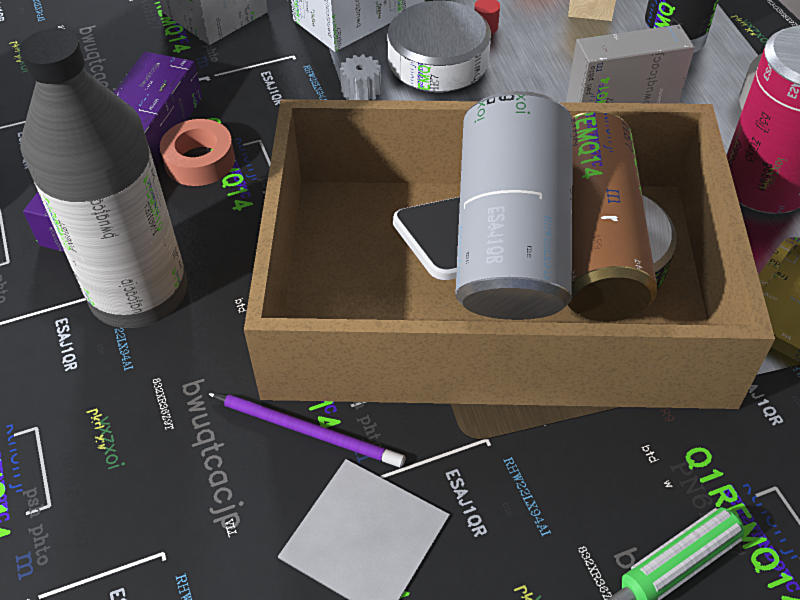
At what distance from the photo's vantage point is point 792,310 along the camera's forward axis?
2.078 feet

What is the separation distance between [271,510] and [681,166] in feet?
1.254

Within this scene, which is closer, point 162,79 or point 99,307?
point 99,307

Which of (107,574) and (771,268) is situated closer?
(107,574)

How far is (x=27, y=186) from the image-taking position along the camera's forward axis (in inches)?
28.27

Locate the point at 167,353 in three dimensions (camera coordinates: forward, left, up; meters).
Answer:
(0.622, 0.153, -0.035)

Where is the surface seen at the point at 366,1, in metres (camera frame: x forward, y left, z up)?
(0.800, 0.028, 0.253)

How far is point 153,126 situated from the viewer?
71.0 centimetres

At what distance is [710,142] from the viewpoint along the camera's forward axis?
0.630 meters

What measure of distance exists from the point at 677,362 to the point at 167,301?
1.082 ft

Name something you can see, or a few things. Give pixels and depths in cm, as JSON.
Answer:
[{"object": "gear", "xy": [360, 78], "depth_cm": 75.6}, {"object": "tile", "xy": [364, 536], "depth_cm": 53.9}]

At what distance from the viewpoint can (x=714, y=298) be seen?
0.614m

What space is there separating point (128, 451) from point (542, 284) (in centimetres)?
27.1

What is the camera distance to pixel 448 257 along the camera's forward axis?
1.883ft

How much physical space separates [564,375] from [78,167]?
0.304m

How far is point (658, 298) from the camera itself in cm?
64.1

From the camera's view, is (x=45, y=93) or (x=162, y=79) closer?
(x=45, y=93)

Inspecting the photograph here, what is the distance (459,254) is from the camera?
54.3cm
